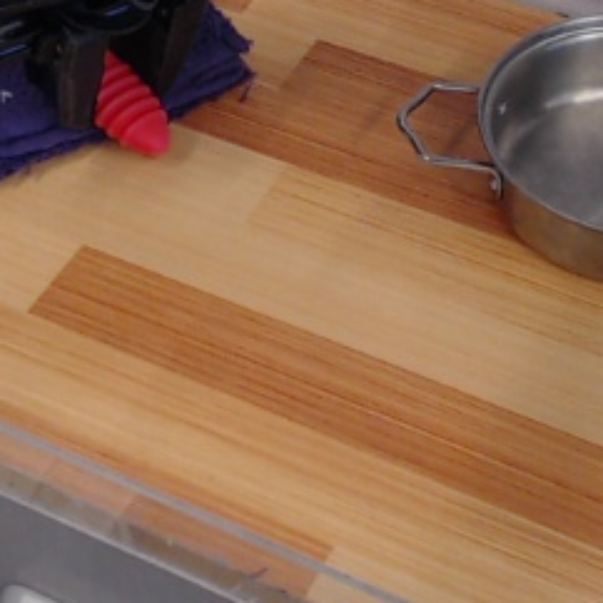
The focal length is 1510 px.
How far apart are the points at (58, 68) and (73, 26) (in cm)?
1.5
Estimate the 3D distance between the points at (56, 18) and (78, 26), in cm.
0.7
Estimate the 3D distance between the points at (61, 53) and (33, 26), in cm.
1.1
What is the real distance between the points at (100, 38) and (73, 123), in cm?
4.0
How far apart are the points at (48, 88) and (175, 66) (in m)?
0.042
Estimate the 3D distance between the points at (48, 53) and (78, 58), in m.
0.010
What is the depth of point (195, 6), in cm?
47.2
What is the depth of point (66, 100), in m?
0.465
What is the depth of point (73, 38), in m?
0.443
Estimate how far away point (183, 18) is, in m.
0.472
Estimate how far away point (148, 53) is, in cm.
49.4
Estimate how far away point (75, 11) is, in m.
0.447
